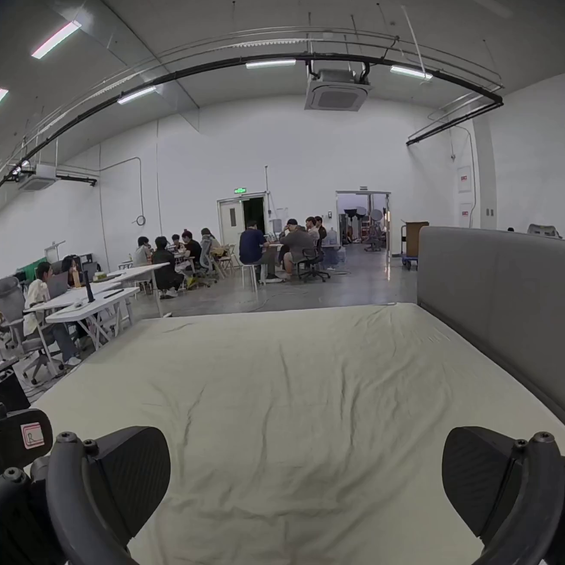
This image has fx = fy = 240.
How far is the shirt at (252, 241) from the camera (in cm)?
415.5
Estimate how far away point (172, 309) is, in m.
3.54
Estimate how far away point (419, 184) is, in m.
6.61
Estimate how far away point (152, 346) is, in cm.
113.8
